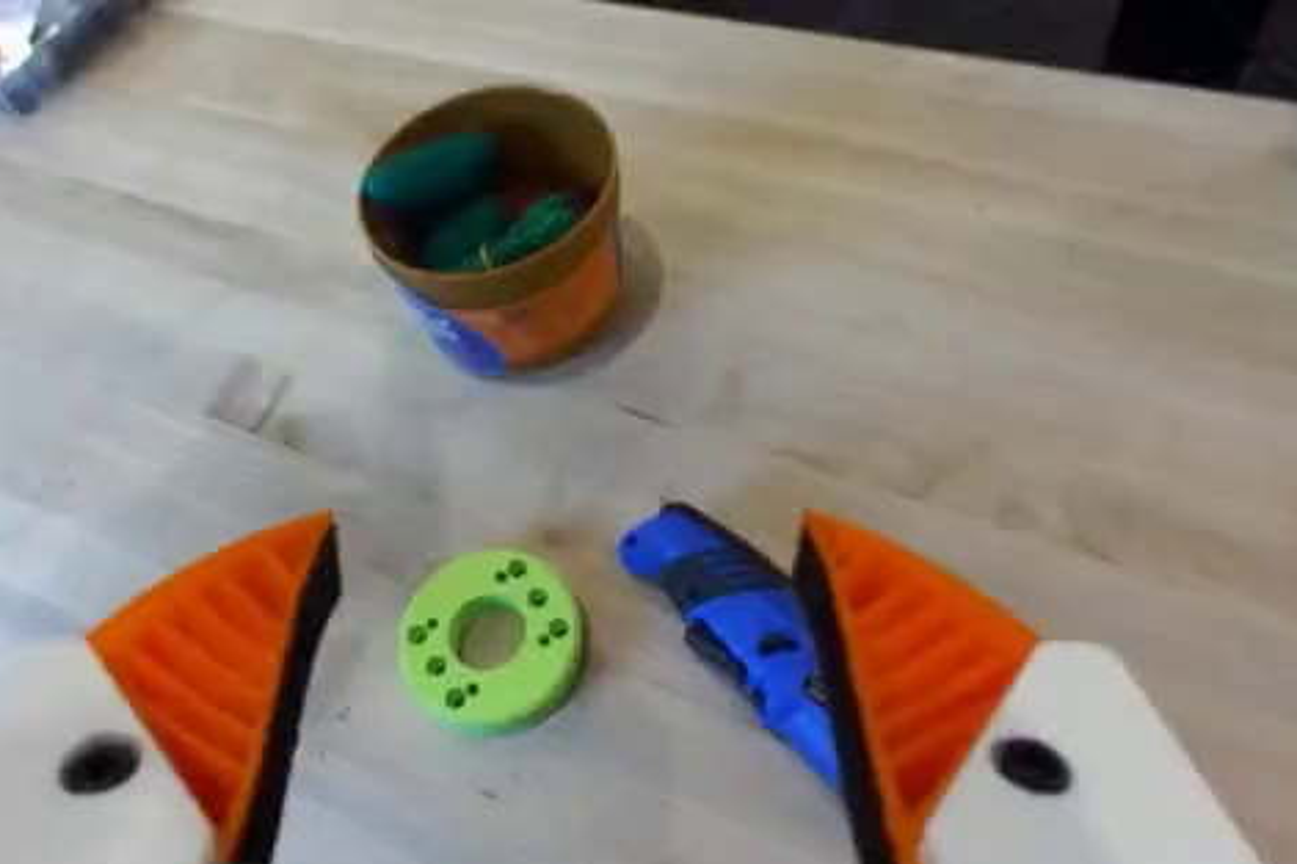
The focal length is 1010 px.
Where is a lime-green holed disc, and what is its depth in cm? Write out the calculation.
Position in the image: (492, 699)
Edge pixels: (398, 641), (580, 641)
Size in the image = 580 − 398 = 182 px
Real size ≈ 8.8 cm
Distance = focal length × real size ÷ size in the image = 1010 × 8.8 ÷ 182 = 48.8 cm
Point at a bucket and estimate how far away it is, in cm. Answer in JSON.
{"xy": [511, 316], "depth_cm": 51.8}
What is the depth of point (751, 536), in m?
0.495
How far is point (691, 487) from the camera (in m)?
0.515
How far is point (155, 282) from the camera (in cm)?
67.3
